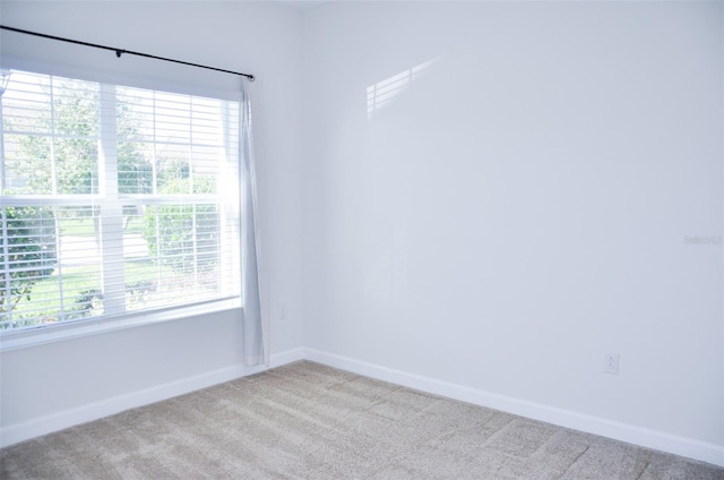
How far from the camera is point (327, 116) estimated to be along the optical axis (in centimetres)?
423

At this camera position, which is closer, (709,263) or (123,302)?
(709,263)

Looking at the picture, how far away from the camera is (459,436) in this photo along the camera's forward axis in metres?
3.07

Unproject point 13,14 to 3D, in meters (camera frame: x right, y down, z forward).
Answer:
(-1.81, -1.17, 2.84)

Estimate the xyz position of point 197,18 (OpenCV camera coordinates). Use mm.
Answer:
(-1097, -1474, 3646)

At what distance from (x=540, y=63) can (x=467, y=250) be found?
1195 millimetres

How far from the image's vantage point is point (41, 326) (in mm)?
3064

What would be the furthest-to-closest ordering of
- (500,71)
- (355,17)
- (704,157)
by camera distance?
(355,17) → (500,71) → (704,157)

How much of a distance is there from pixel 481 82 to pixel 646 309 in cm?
162

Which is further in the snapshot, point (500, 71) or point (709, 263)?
point (500, 71)

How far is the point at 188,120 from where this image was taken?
12.1 feet

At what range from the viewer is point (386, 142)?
3.89 metres

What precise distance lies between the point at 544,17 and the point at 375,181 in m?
1.54

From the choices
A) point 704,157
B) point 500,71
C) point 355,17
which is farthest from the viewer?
point 355,17

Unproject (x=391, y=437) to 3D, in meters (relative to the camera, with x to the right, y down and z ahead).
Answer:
(0.17, 1.11, 3.07)

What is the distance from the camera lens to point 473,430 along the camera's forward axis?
3137mm

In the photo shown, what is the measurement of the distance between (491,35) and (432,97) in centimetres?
53

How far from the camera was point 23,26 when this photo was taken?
2.88 metres

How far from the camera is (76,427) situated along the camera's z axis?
3.15 metres

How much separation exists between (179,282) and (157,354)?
492mm

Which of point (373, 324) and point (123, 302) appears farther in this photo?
point (373, 324)

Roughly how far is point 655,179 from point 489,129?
0.99 m

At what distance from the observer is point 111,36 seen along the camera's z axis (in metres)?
3.23
